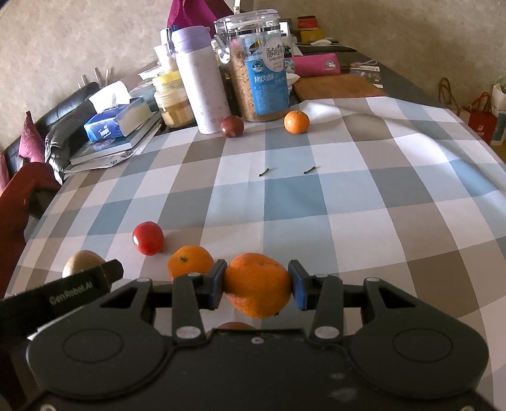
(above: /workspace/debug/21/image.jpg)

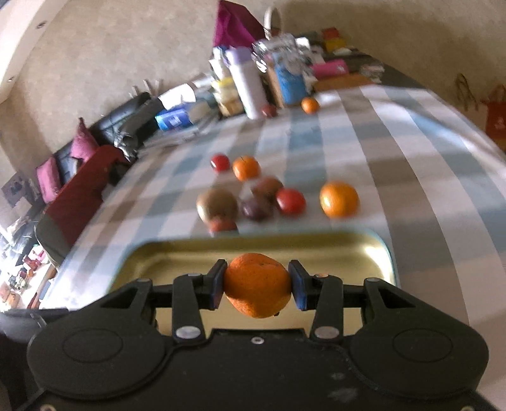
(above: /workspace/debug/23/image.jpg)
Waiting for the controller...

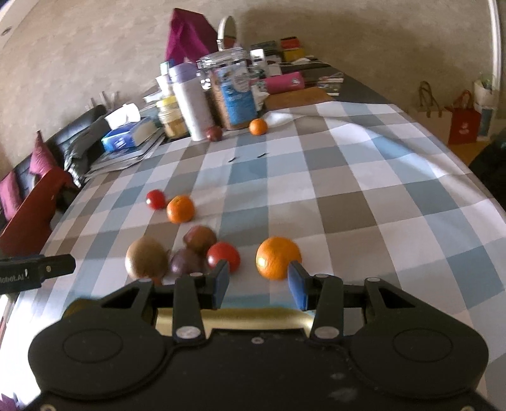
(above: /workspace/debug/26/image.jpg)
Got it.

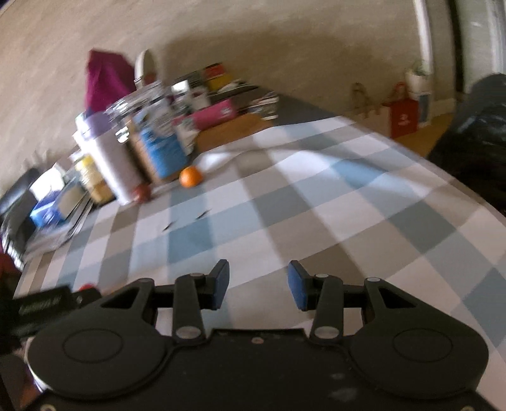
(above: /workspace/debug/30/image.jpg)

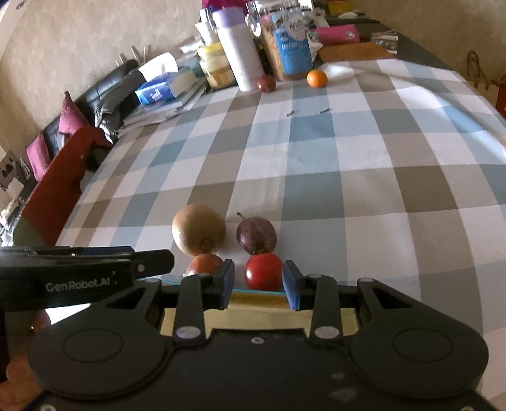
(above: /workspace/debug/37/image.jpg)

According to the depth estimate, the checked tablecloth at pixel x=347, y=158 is 26.9 cm from the camera.
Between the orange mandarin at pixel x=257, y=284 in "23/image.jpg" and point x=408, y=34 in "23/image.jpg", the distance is 190.1 cm.
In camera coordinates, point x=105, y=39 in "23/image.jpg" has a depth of 136.9 cm.
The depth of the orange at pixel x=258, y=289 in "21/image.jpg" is 11.2 cm.
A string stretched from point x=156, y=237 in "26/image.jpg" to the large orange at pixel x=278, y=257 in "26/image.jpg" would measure 20.2 cm.
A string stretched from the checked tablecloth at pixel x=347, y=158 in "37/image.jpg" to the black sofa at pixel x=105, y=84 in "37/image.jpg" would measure 204.3 cm.
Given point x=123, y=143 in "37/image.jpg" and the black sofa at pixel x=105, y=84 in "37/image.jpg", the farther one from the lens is the black sofa at pixel x=105, y=84 in "37/image.jpg".
